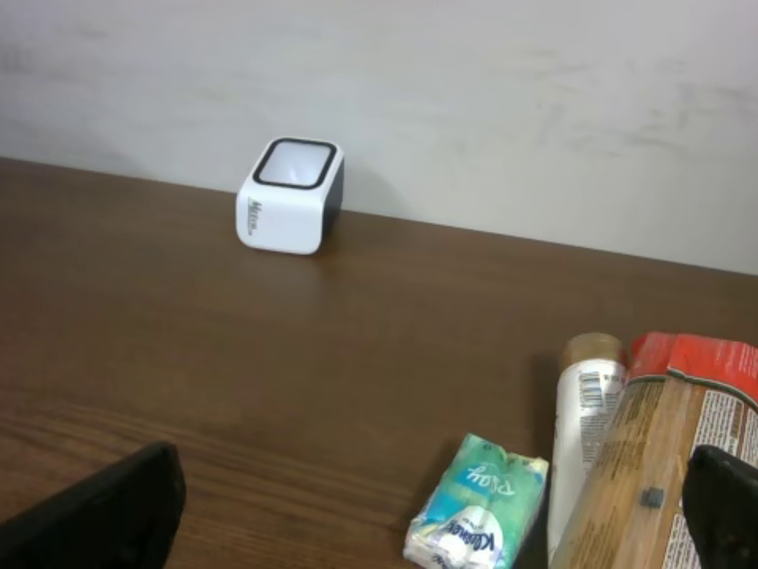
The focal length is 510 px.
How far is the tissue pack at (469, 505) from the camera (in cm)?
25.0
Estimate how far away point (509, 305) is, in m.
0.487
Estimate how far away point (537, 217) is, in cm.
62.0
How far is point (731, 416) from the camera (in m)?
0.250
